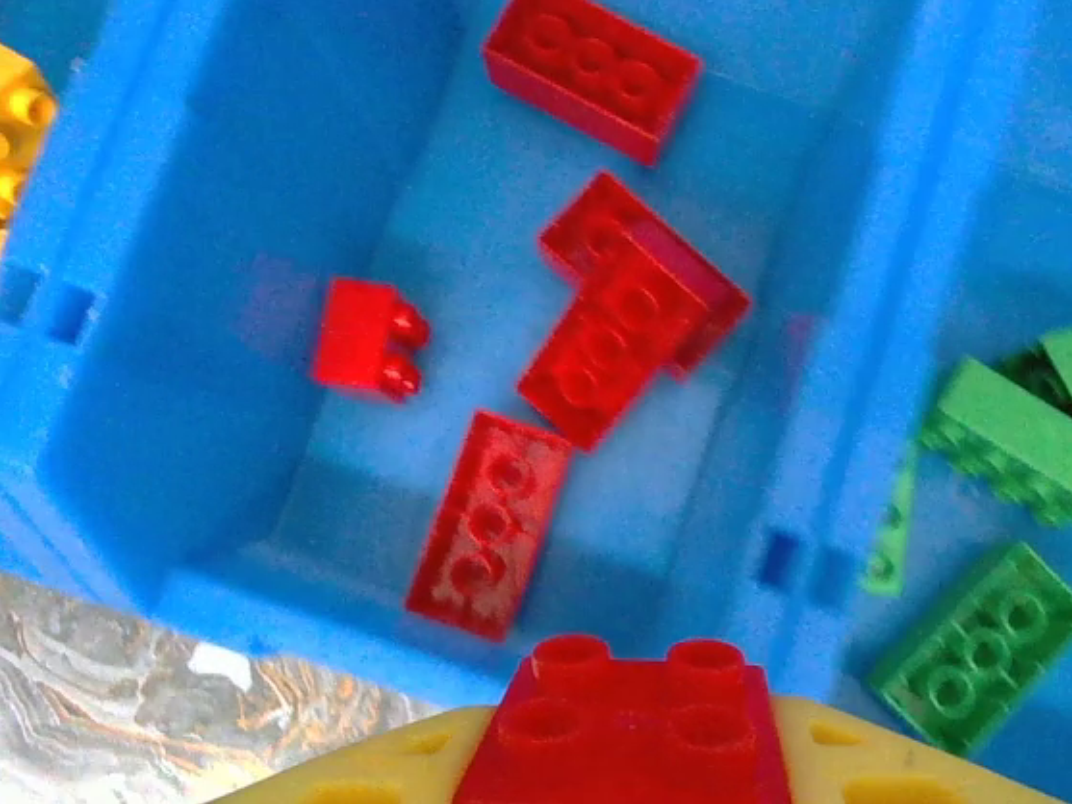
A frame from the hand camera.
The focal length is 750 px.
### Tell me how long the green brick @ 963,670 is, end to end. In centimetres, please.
I'd guess 6.3 centimetres.

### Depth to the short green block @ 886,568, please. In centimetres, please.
Its depth is about 22.8 centimetres.

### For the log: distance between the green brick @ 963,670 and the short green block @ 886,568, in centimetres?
About 3.9 centimetres, straight-line.

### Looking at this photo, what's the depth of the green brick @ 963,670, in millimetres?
Estimated at 227 millimetres.

